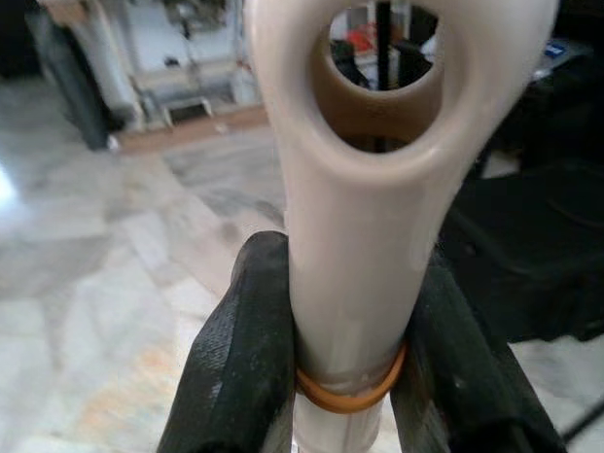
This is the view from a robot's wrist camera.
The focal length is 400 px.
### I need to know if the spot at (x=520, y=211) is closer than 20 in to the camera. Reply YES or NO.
NO

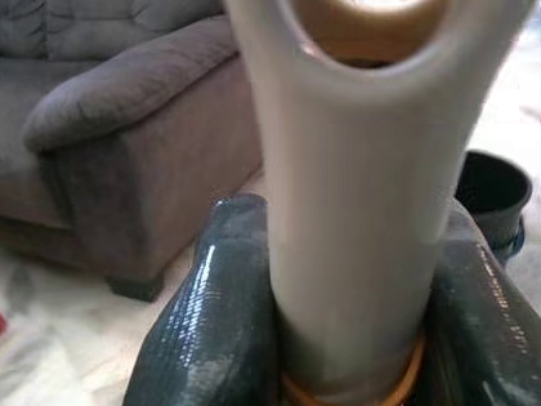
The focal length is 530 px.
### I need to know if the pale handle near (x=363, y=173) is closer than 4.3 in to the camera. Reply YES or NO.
YES

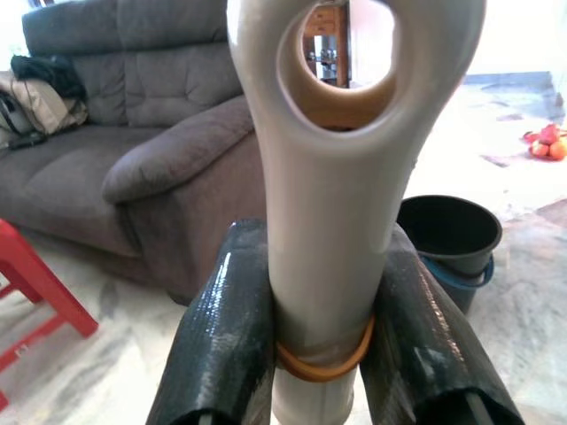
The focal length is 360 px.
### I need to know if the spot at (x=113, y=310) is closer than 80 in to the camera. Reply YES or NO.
YES

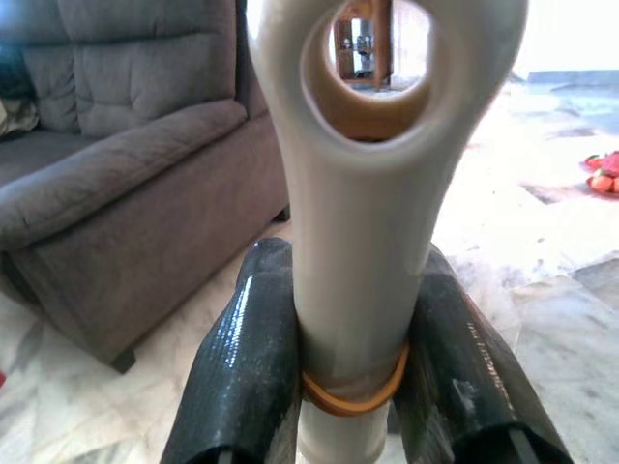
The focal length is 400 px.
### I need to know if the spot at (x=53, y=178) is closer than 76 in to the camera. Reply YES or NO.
YES

